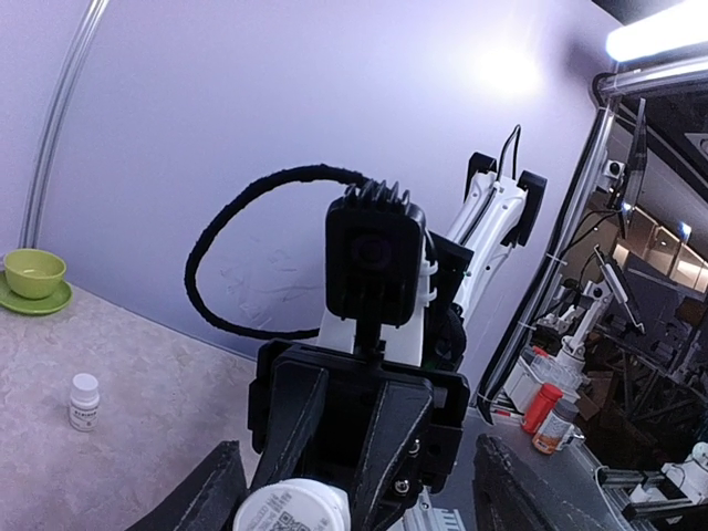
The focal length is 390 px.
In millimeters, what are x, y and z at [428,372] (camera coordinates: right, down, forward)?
(34, 49, 174)

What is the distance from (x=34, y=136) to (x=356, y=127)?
626mm

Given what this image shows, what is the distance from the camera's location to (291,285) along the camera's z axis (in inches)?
27.60

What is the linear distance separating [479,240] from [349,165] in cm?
35.0

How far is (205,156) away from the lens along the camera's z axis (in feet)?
2.08

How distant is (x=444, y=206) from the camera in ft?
2.23

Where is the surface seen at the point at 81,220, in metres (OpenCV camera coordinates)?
(-0.544, -0.090, 0.642)

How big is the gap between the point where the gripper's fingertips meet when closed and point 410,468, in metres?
0.07

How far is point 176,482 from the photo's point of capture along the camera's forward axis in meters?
0.33

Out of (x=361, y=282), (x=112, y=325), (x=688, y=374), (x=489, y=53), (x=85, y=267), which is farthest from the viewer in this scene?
(x=688, y=374)

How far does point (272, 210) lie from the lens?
0.67 meters

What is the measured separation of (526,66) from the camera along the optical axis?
0.63m

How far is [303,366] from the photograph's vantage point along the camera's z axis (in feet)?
0.52

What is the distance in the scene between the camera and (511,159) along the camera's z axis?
668mm

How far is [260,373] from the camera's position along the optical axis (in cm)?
17.9

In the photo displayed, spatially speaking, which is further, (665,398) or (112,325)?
(665,398)

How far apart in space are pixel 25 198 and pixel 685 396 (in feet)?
12.78

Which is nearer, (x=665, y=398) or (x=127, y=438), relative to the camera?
(x=127, y=438)

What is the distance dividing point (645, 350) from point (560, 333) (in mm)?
2884

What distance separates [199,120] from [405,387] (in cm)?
63.1

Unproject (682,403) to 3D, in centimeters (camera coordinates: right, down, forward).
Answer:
(263.8, 110.9, 224.3)

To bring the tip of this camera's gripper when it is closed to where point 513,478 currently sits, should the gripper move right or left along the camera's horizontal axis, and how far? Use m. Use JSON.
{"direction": "right", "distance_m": 0.032}

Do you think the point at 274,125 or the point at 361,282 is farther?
the point at 274,125

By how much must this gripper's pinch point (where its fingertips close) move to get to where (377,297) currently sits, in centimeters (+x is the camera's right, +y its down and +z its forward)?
(0.7, -3.9, 5.4)

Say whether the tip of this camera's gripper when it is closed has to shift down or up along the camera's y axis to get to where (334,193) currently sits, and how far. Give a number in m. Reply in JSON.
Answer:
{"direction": "up", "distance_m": 0.176}

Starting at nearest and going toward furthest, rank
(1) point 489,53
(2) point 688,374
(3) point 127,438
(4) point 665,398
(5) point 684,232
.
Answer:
1. (3) point 127,438
2. (1) point 489,53
3. (2) point 688,374
4. (4) point 665,398
5. (5) point 684,232

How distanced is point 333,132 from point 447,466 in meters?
0.58
